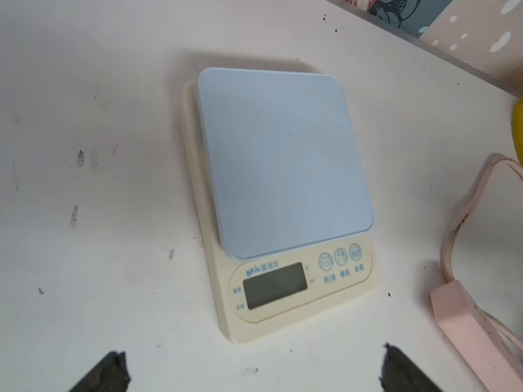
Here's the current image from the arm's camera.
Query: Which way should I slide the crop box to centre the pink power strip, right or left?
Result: right
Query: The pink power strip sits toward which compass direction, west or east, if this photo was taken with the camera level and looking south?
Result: west
